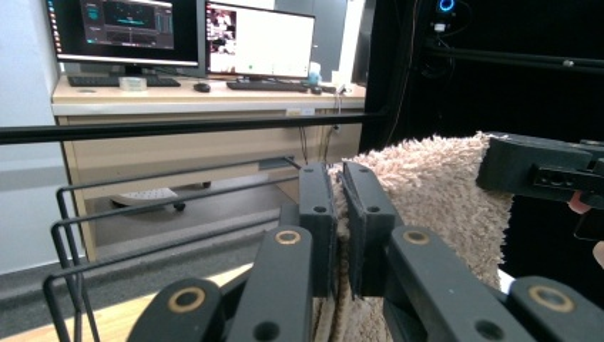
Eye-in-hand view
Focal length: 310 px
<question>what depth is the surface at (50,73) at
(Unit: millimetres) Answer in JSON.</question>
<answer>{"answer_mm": 1141}</answer>
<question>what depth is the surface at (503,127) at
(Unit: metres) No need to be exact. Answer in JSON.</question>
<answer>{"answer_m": 1.29}</answer>
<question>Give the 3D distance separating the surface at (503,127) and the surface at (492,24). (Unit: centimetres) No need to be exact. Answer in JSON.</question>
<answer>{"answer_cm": 42}</answer>
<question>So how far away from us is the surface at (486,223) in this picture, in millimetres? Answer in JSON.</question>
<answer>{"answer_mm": 159}</answer>
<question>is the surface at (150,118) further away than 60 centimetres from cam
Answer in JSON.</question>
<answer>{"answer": true}</answer>
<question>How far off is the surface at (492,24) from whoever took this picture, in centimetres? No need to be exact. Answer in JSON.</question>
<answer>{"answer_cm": 126}</answer>
